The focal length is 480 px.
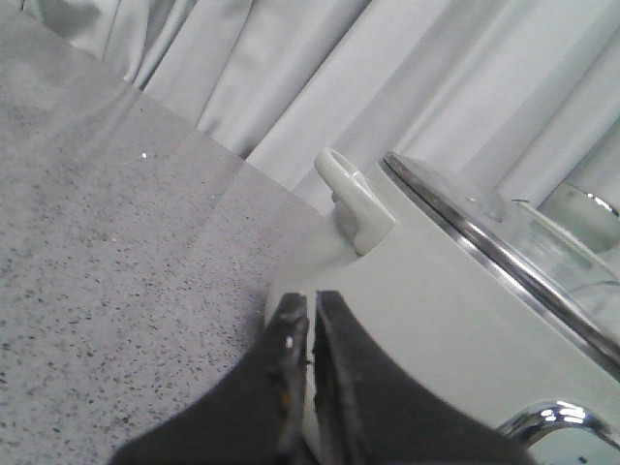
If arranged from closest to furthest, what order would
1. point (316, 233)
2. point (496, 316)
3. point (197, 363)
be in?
point (496, 316) → point (197, 363) → point (316, 233)

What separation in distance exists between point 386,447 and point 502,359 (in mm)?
166

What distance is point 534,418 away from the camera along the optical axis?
0.643 ft

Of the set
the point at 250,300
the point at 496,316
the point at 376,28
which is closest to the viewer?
the point at 496,316

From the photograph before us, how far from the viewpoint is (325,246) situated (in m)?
0.263

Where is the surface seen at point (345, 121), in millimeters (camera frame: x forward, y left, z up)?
(647, -47, 124)

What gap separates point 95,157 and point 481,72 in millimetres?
511

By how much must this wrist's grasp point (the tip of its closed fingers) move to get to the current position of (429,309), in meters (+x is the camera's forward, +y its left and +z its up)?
(0.098, -0.054, -0.010)

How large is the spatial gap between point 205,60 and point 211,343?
0.437m

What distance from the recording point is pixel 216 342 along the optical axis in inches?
11.22

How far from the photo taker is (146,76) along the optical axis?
2.041 ft

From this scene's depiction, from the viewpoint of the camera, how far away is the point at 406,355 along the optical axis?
21.7cm

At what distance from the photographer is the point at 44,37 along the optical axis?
54.4 cm

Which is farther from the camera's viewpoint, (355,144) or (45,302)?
(355,144)

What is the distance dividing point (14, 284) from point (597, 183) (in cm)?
78.6

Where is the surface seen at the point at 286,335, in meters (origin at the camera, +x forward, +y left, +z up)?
(0.089, 0.005, -0.023)

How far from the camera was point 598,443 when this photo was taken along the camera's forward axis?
0.193m

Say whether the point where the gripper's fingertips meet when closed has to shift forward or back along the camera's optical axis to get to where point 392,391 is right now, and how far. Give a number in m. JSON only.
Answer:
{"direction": "back", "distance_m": 0.047}

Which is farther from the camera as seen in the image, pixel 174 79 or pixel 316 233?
pixel 174 79

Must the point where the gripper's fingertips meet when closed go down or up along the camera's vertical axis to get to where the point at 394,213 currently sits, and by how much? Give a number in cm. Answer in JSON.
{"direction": "up", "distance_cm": 3.3}

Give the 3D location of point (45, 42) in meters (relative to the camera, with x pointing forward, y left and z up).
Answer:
(0.534, 0.294, 0.189)

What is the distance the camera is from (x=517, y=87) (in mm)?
642

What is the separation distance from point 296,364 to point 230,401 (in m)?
0.016

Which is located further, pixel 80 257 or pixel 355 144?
pixel 355 144

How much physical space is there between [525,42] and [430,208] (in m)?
0.519

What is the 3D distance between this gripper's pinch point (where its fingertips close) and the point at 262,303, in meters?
0.250

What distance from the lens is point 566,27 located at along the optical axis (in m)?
0.619
